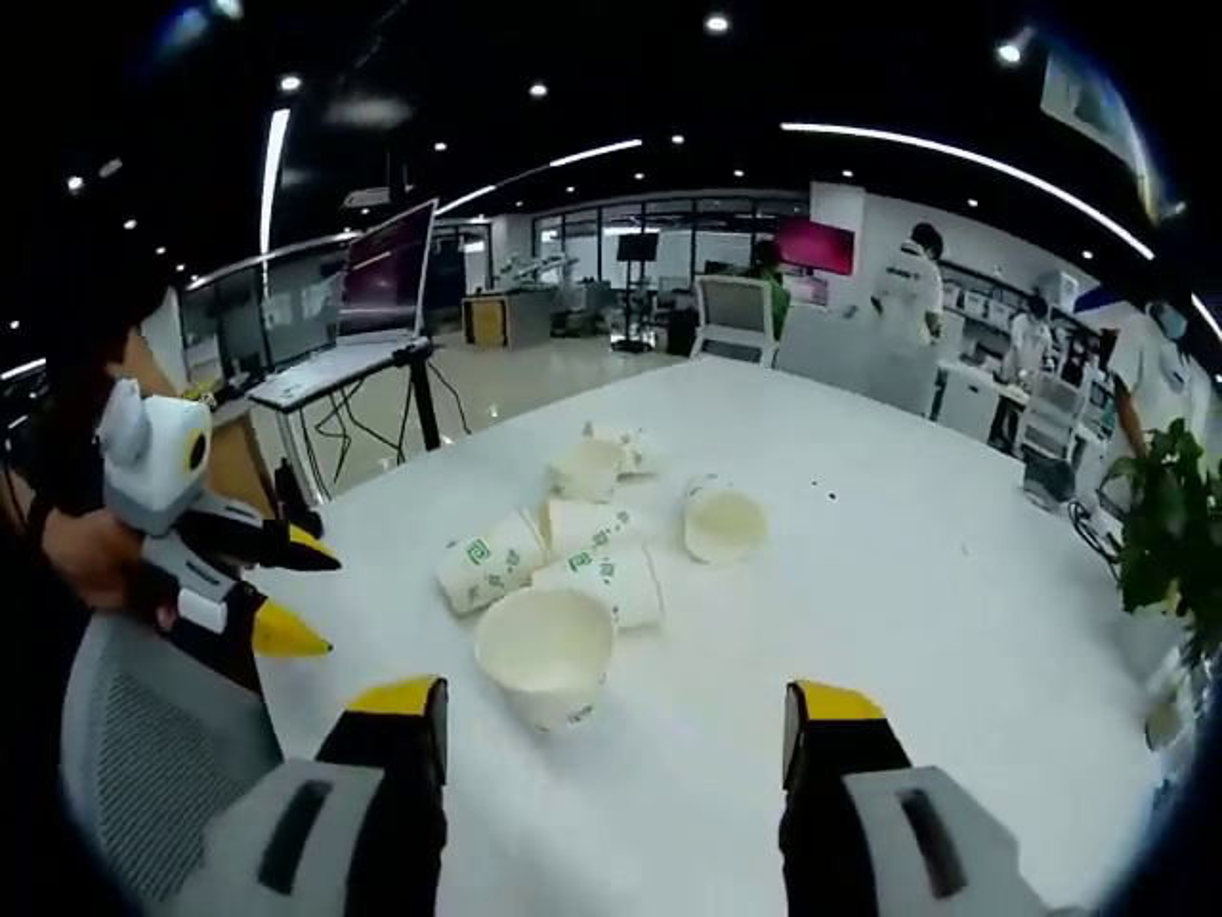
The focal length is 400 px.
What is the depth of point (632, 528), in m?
0.333
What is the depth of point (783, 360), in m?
1.020
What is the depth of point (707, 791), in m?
0.186
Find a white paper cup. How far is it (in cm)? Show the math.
Location: (722, 520)
Edges: (684, 519), (764, 519)
Apparent span = 764 − 684 = 80 px
True span ≈ 7.4 cm
Depth = focal length × true span ÷ apparent span = 400 × 7.4 ÷ 80 = 37.0 cm
